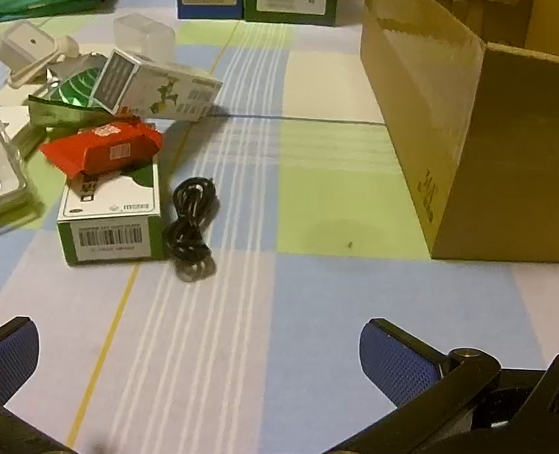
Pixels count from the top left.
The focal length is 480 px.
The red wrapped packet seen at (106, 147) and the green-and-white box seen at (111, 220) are 4.6 cm apart.
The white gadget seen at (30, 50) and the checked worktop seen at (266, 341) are 39.8 cm apart.
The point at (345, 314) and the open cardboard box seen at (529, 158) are 12.9 cm apart.
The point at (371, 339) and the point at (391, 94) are 30.3 cm apart.
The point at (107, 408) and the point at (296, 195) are 18.9 cm apart.
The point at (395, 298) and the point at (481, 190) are 7.5 cm apart.
